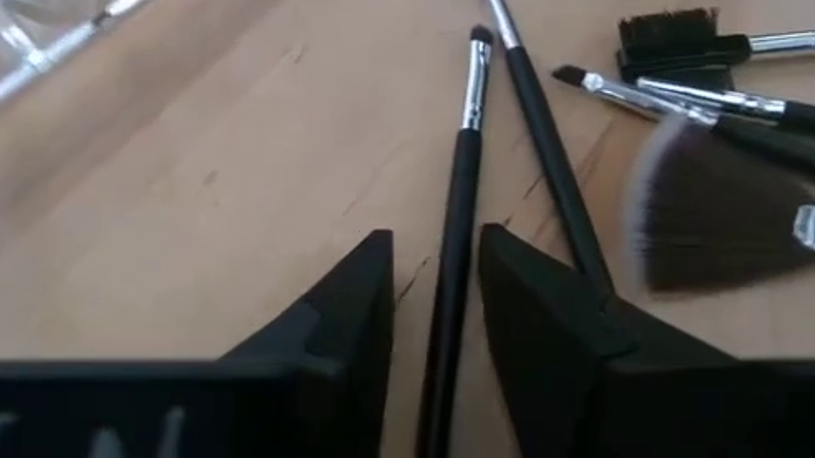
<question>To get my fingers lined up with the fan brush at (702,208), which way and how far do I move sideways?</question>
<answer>Right by 51 mm</answer>
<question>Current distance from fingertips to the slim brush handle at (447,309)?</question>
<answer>13 mm</answer>
